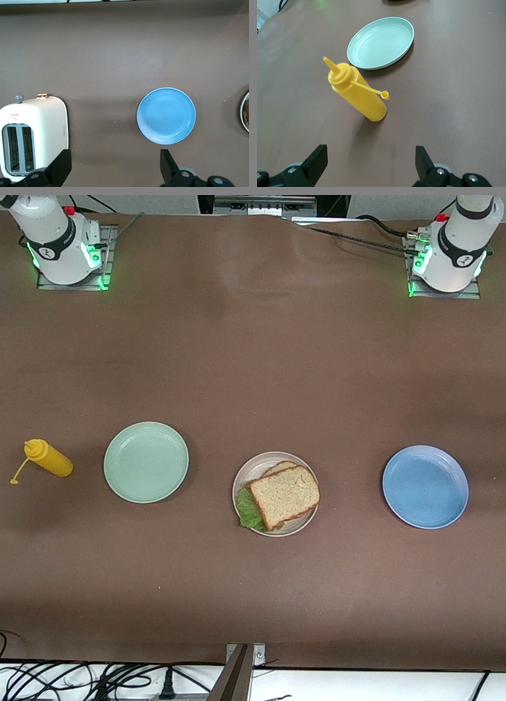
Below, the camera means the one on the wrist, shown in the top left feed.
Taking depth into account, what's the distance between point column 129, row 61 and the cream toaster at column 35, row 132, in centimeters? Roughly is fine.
About 36 cm, straight-line.
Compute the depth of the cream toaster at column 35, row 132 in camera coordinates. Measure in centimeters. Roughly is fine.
Approximately 40 cm.
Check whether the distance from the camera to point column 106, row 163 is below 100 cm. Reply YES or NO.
YES
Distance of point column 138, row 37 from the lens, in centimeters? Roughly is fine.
51 cm, roughly.
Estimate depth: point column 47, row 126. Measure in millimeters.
Its depth is about 421 mm.
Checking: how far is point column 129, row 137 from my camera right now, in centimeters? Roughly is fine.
55 cm or so.
